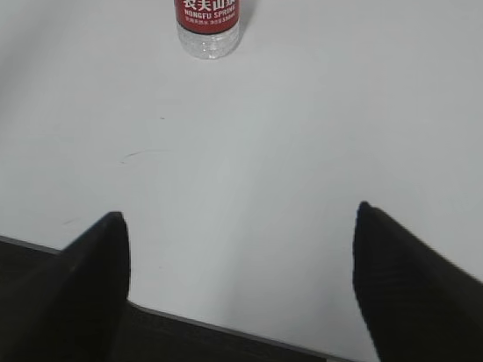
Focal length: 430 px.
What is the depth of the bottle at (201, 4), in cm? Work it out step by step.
Actual span: about 6.6 cm
Edge pixels: (174, 5), (239, 4)
Span in the image = sqrt((239 - 174)^2 + (5 - 4)^2) = 65 px
Depth = focal length * actual span / span in the image = 430 * 6.6 / 65 = 43.7 cm
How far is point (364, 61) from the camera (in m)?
0.480
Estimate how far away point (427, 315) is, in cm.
7.8
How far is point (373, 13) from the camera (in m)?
0.525
